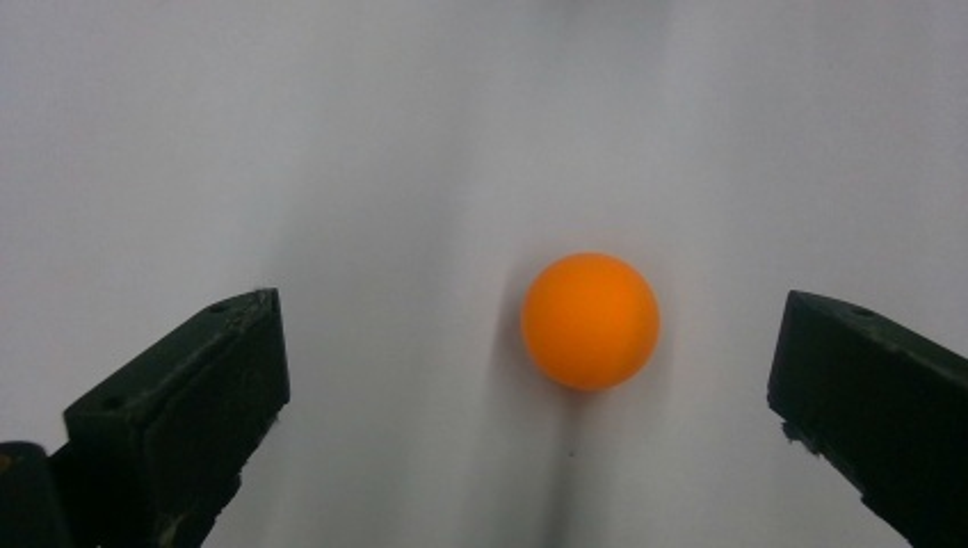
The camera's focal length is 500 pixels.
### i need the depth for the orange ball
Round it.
0.14 m from the camera.

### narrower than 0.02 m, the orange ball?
Nope

